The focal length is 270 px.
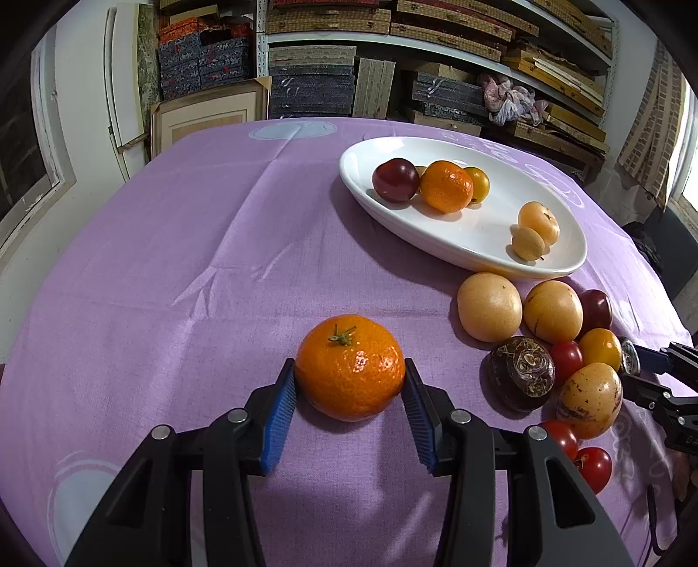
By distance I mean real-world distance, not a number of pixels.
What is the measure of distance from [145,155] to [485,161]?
60.79 inches

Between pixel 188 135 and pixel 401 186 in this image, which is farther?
pixel 188 135

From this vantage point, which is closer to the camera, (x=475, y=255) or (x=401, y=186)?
(x=475, y=255)

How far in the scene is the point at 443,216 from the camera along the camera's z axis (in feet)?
0.729

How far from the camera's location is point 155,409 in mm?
108

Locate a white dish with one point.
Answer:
(562, 244)

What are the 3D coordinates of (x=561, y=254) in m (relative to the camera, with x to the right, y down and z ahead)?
(0.193, -0.040, 0.189)

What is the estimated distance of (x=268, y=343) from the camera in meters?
0.142

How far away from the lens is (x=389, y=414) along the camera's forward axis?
121 mm

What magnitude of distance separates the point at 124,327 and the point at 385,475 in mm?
186

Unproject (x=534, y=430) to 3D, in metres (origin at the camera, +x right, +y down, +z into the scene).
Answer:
(0.060, 0.043, 0.065)

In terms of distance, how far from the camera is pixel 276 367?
0.437 feet

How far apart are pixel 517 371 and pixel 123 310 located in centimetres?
25.6

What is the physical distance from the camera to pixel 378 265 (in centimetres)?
18.7

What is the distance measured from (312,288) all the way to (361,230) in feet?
0.238

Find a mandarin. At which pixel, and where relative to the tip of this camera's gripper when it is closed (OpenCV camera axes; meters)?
(350, 366), offset (0.000, -0.010, -0.035)

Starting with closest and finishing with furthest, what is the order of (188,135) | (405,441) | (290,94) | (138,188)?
(405,441) < (138,188) < (188,135) < (290,94)

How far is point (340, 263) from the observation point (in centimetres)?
18.6

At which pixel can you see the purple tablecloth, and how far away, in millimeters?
(196, 261), 180 millimeters

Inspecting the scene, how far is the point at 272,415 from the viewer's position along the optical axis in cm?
8.0
